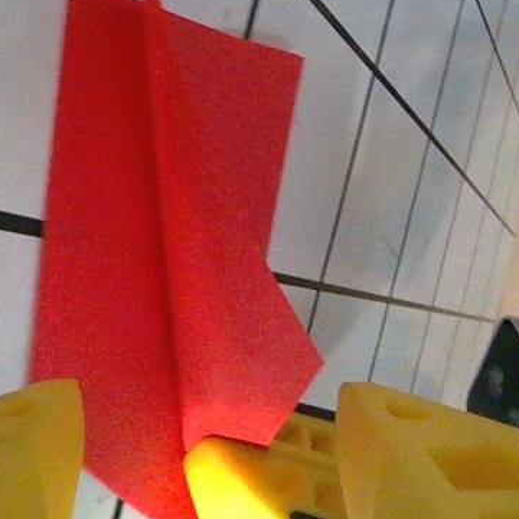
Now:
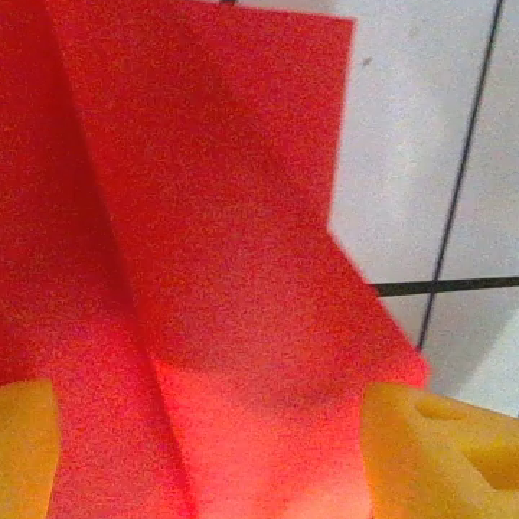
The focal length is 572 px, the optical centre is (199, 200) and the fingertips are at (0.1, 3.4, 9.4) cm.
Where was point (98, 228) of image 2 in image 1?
[155, 202]
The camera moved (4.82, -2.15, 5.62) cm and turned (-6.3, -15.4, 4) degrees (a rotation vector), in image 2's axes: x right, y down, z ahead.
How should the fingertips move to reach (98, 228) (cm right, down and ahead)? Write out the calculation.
Same point in image 1: (155, 202)
Lens distortion: small
Without the rotation = (155, 202) rotated by (6.3, 15.4, -4) degrees = (308, 136)
Disparity in x = 308 - 98 = 210 px
Pixels from centre = 308 - 199 = 109 px
Depth = (focal length · move right - pixels from centre · move ahead) / disparity = (572 · 4.82 - 109 · 5.62) / 210 = (2757.04 - 612.58) / 210 = 2144.46 / 210 = 10.2 cm
Right of the camera = (x - centre x) · depth / focal length = (98 - 199) · 10.2 / 572 = -1.8 cm
Down from the camera = (y - centre y) · depth / focal length = (228 - 200) · 10.2 / 572 = 0.5 cm
Offset = (right, down, depth) - fingertips = (-1.8, 0.5, 10.2) - (0.1, 3.4, 9.4) = (-1.9, -2.9, 0.8) cm
Between the fingers? no
